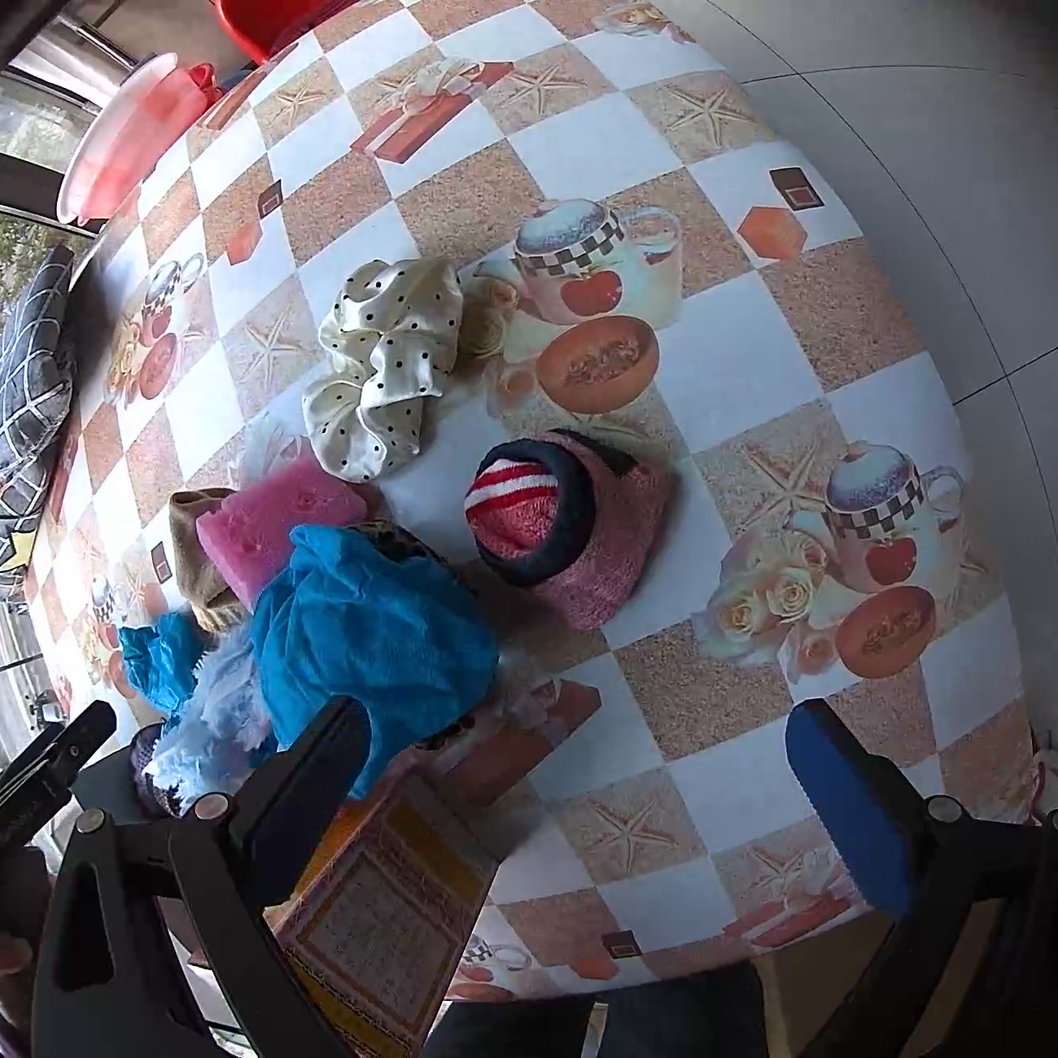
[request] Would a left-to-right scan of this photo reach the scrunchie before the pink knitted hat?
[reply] yes
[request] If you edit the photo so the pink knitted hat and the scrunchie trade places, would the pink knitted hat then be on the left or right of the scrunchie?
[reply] left
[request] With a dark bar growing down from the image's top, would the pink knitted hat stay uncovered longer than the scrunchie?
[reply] yes
